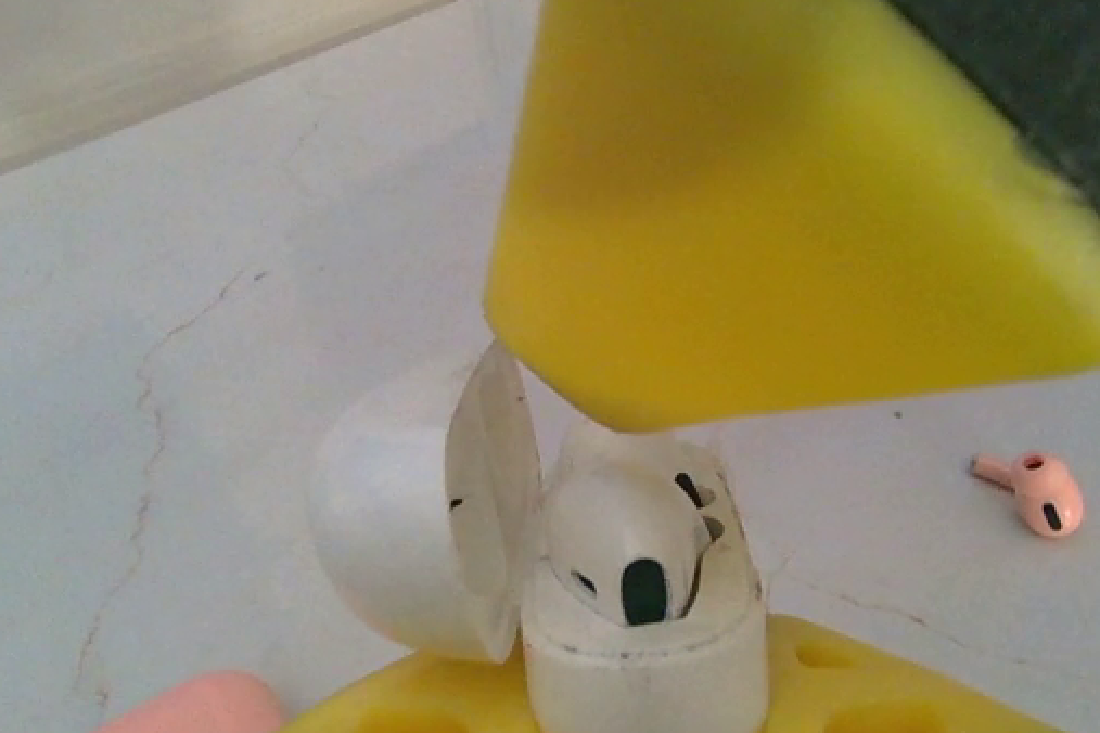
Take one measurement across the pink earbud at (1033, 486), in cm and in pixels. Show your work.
Physical size: about 1.6 cm
Opposite edges: (1016, 504), (1060, 460)
Size in pixels = sqrt((1060 - 1016)^2 + (504 - 460)^2) = 62 px
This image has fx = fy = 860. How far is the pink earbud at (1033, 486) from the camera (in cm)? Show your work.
Distance from the camera = focal length * physical size / size in pixels = 860 * 1.6 / 62 = 22.2 cm
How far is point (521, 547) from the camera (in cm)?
7.4
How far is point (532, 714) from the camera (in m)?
0.067
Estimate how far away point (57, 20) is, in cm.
48.8
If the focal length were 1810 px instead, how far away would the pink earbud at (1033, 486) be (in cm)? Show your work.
Distance from the camera = focal length * physical size / size in pixels = 1810 * 1.6 / 62 = 46.7 cm
